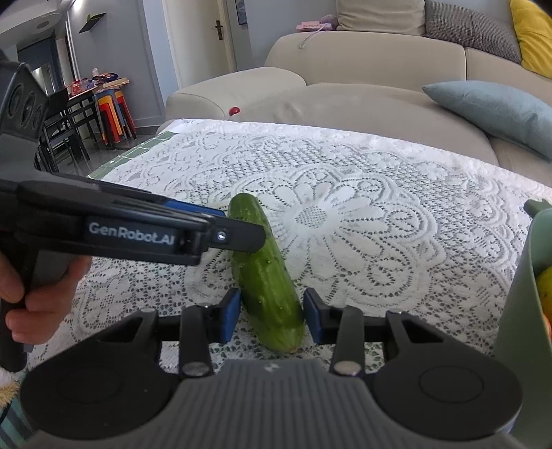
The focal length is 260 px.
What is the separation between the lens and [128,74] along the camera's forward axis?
1947 millimetres

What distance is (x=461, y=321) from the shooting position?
14.3 cm

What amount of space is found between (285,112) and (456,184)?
0.463 metres

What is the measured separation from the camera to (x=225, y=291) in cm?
19.8

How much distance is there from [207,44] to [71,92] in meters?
1.702

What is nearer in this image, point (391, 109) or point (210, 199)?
point (210, 199)

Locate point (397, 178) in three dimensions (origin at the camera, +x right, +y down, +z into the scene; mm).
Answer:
(160, -69, 300)

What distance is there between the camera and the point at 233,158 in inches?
15.73

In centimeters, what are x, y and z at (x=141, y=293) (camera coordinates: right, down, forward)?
(-11.5, 5.3, 20.3)

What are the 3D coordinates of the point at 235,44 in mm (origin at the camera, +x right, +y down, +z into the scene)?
(-421, -2137, 2340)

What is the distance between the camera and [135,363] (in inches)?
2.09

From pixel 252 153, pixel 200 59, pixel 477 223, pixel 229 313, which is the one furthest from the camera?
pixel 200 59

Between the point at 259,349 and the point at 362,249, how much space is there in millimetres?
121

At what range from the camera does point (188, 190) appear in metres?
0.335

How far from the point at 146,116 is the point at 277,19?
1691 mm

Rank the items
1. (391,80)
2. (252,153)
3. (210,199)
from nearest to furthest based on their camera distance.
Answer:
(210,199)
(252,153)
(391,80)

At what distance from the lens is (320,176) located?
0.322 metres

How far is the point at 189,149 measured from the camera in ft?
1.552

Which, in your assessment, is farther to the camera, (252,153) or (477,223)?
(252,153)

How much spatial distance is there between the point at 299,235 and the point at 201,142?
35.9cm

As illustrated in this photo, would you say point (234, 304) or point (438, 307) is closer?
point (234, 304)

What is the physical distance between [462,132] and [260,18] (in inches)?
54.88

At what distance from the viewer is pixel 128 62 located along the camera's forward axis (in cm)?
184.3
